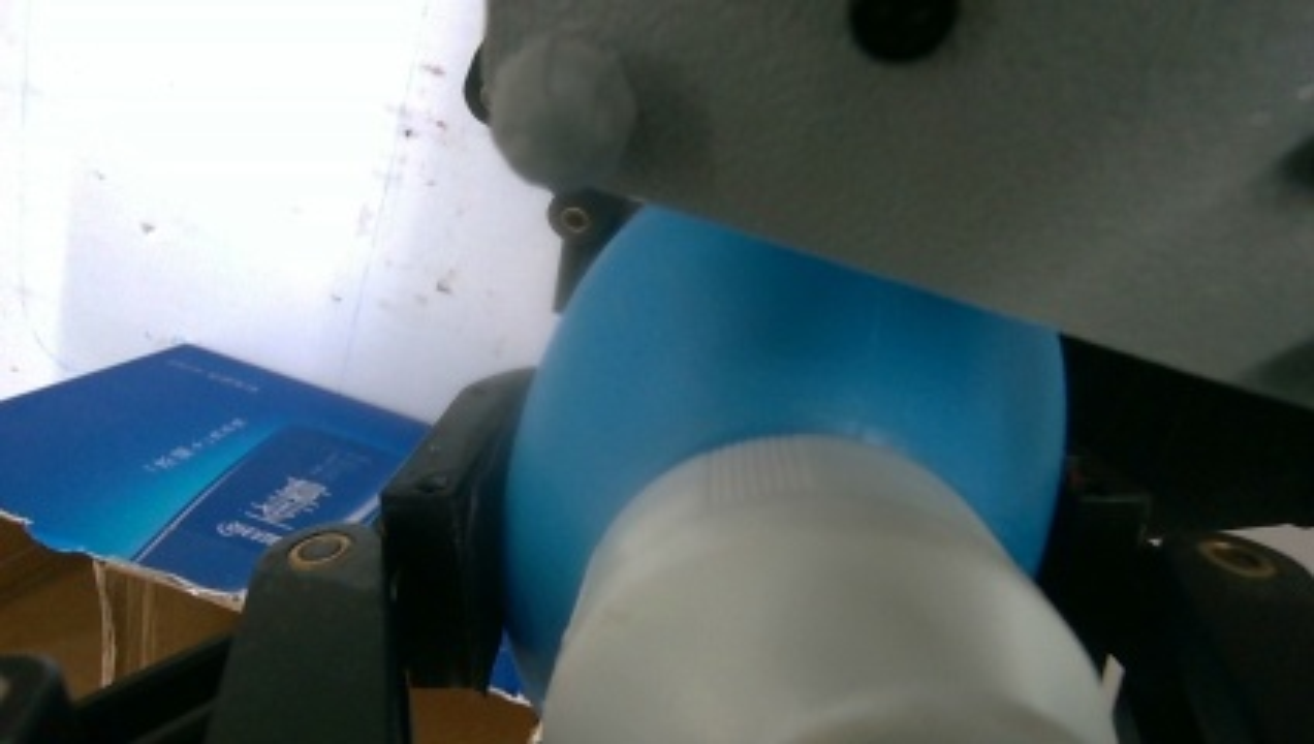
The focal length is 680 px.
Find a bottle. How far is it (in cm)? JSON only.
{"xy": [785, 460], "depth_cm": 6.0}
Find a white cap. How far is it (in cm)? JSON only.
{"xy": [810, 612], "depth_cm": 4.6}
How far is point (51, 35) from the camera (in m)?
0.319
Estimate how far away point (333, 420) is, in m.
0.336
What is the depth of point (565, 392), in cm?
7.8
